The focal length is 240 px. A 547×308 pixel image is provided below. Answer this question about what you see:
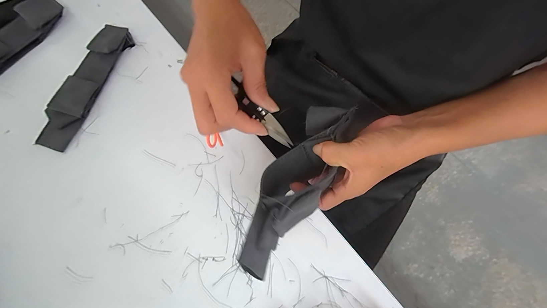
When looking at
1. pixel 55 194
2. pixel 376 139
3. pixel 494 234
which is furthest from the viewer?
pixel 494 234

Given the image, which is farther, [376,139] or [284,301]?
[284,301]

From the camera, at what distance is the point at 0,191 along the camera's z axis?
31.0 centimetres

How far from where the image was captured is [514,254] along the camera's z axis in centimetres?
109.7

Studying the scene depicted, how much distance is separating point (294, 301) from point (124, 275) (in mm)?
200

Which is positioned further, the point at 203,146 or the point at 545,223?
the point at 545,223

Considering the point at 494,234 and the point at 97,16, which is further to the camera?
the point at 494,234

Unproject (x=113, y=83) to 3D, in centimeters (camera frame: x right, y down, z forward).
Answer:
(-23.0, -10.1, 34.9)

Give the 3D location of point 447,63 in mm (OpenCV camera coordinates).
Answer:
(142, -74, 199)

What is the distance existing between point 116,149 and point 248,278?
24.1cm

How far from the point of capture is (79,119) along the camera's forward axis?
33.2 centimetres

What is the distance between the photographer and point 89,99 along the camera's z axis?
13.16 inches

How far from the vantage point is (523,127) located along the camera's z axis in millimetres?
220

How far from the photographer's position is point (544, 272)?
108.5 cm

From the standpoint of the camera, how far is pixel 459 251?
1.073 metres

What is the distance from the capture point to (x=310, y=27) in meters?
0.324

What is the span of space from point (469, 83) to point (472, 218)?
123.5 centimetres

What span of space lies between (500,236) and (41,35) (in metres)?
1.680

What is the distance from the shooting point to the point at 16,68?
366mm

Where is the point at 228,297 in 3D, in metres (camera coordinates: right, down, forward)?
(-0.052, 0.165, 0.280)

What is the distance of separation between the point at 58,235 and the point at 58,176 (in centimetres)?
7.6

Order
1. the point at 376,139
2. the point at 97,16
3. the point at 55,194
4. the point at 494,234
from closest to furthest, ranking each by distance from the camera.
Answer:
the point at 376,139, the point at 55,194, the point at 97,16, the point at 494,234

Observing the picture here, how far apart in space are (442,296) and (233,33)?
4.249 ft
